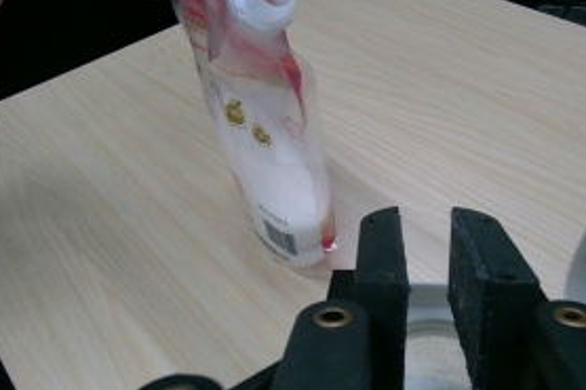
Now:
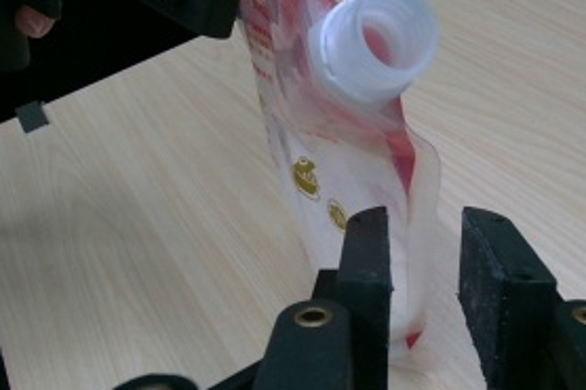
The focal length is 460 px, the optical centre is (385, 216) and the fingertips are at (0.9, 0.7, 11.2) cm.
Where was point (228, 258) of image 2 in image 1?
[176, 216]
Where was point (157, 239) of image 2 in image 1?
[110, 208]
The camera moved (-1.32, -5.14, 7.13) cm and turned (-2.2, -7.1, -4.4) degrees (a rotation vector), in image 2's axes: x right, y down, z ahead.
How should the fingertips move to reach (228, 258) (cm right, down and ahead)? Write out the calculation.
Match in image 1: (176, 216)
Lens distortion: small
Corrected for the turn = (176, 216) rotated by (2.2, 7.1, 4.4) degrees = (242, 186)
Parallax in y = 186 - 258 = -72 px
Pixels from centre = 186 - 216 = -30 px
Depth = (focal length × move down - pixels from centre × move ahead) / parallax = (460 × (-5.14) - (-30) × 7.13) / (-72) = (-2364.4 - (-213.9)) / (-72) = -2150.5 / (-72) = 29.9 cm
Right of the camera = (x - centre x) × depth / focal length = (228 - 385) × 29.9 / 460 = -10.2 cm
Down from the camera = (y - centre y) × depth / focal length = (258 - 216) × 29.9 / 460 = 2.7 cm
From the fingertips = (right, down, depth) - fingertips = (-10.2, 2.7, 29.9) - (0.9, 0.7, 11.2) = (-11.1, 2.0, 18.7) cm
Between the fingers? no
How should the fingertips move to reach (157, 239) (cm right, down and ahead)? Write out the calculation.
Match in image 1: (110, 208)
Lens distortion: small
Corrected for the turn = (110, 208) rotated by (2.2, 7.1, 4.4) degrees = (184, 174)
Parallax in y = 174 - 239 = -65 px
Pixels from centre = 174 - 216 = -42 px
Depth = (focal length × move down - pixels from centre × move ahead) / parallax = (460 × (-5.14) - (-42) × 7.13) / (-65) = (-2364.4 - (-299.46)) / (-65) = -2064.94 / (-65) = 31.8 cm
Right of the camera = (x - centre x) × depth / focal length = (157 - 385) × 31.8 / 460 = -15.8 cm
Down from the camera = (y - centre y) × depth / focal length = (239 - 216) × 31.8 / 460 = 1.6 cm
From the fingertips = (right, down, depth) - fingertips = (-15.8, 1.6, 31.8) - (0.9, 0.7, 11.2) = (-16.7, 0.9, 20.6) cm
Between the fingers? no
